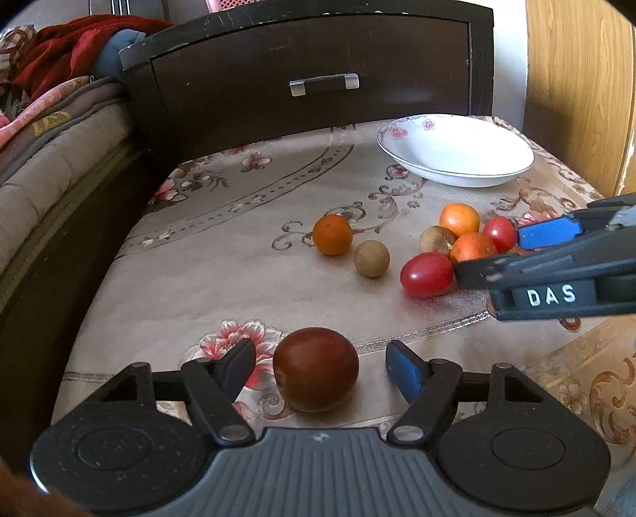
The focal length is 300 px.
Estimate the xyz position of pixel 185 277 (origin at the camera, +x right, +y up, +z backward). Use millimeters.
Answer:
(-112, -1, -230)

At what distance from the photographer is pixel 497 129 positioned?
0.298 m

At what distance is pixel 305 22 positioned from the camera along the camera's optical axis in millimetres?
276

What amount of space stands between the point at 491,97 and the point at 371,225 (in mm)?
352

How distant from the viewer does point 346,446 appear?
0.057 metres

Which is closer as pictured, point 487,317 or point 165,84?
point 487,317

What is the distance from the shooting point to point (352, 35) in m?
0.293

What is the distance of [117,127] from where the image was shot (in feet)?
1.021

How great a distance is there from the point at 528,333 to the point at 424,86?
37.0 centimetres

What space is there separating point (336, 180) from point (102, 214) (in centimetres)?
28.5

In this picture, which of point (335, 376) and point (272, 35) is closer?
point (335, 376)

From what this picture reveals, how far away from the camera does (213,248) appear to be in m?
0.253

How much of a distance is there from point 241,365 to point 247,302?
9.0 cm

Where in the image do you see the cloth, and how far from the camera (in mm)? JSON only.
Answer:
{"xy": [246, 191], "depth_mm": 321}

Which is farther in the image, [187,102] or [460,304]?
[187,102]

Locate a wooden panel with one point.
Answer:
[576, 79]

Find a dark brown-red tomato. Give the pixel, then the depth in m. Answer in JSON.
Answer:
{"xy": [316, 368], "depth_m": 0.127}

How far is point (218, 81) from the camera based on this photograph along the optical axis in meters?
0.319

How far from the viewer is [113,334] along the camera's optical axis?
0.191m

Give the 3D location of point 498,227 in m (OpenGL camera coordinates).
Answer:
(0.130, 0.035, -0.186)
